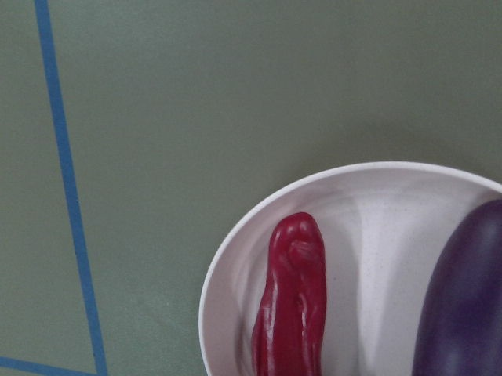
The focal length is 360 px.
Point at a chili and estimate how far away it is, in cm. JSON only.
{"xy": [294, 306], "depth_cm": 19.0}
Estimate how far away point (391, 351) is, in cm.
20.4
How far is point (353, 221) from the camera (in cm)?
19.3
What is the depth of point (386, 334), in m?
0.20
